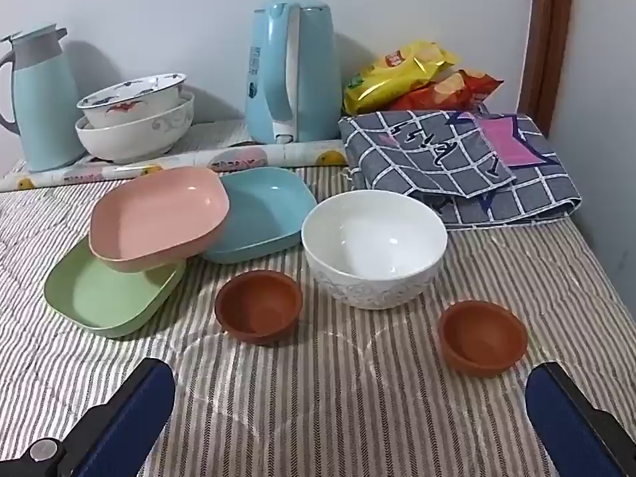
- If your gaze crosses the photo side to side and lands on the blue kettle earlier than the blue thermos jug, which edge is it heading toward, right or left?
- left
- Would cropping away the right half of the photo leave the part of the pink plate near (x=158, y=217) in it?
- yes
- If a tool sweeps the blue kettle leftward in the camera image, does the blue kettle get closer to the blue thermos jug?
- yes
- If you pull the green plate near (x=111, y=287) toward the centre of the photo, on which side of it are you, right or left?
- right
